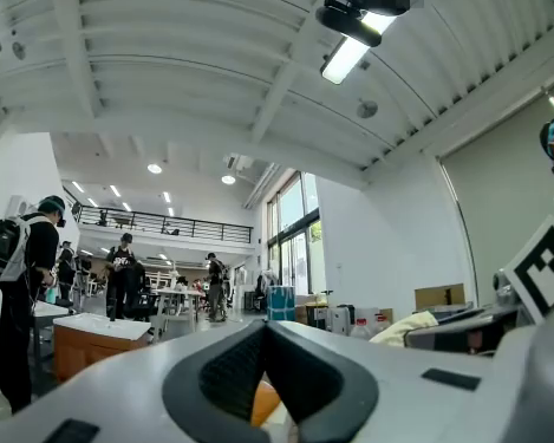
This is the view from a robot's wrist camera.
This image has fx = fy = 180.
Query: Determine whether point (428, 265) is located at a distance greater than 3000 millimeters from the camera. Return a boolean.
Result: false
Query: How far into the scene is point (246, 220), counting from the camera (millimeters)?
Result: 6610 millimeters
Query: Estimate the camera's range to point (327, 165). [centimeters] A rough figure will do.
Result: 248 centimeters
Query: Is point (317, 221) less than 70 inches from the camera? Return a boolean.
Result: false
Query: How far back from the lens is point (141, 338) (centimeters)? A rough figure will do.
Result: 84 centimeters
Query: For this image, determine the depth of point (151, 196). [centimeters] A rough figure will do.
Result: 527 centimeters
